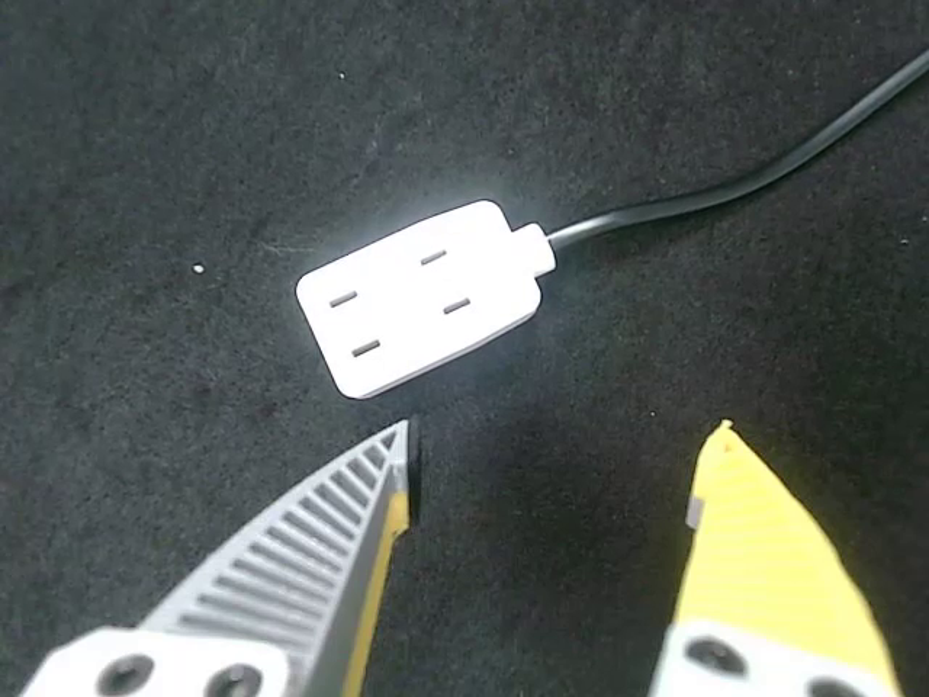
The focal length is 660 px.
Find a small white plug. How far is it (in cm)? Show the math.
Location: (427, 294)
Opposite edges: (319, 344), (544, 239)
Size in the image = √((544 - 319)² + (344 - 239)²) = 248 px
Actual size ≈ 5.6 cm
Distance = focal length × actual size / size in the image = 660 × 5.6 / 248 = 14.9 cm
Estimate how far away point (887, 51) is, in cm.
16.5
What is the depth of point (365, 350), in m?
0.143
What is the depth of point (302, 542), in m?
0.096
